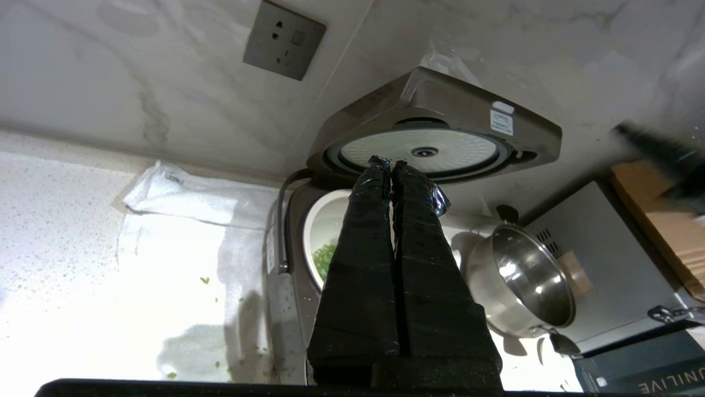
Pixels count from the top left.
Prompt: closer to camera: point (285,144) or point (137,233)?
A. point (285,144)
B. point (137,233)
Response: B

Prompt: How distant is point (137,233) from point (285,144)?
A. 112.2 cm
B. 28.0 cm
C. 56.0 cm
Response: B

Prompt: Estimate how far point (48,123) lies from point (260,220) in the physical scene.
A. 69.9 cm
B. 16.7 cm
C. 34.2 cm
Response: C

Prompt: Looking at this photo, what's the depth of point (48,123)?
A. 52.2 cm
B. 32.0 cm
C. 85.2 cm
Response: A

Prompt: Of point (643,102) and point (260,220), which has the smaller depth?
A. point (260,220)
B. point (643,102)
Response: A

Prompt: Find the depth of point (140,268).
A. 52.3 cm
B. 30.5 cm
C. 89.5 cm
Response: A

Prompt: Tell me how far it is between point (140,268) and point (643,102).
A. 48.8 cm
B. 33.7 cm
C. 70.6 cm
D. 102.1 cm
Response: D

